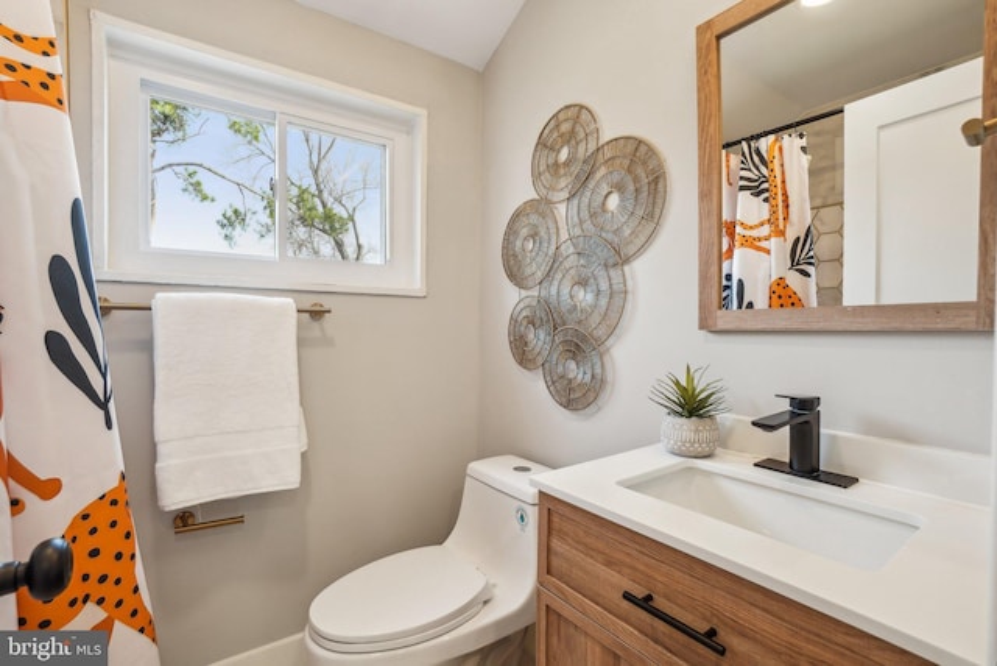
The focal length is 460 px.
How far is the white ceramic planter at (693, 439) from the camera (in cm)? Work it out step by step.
Edge pixels: (661, 436), (719, 436)
Physical size: about 13.0 cm
Apparent size = 719 - 661 = 58 px
Depth = focal length * physical size / apparent size = 460 * 13.0 / 58 = 103.1 cm
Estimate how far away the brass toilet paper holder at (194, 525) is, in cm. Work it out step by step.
Edge pixels: (173, 526), (244, 515)
Physical size: about 20.7 cm
Apparent size = sqrt((244 - 173)^2 + (526 - 515)^2) = 72 px
Depth = focal length * physical size / apparent size = 460 * 20.7 / 72 = 132.2 cm
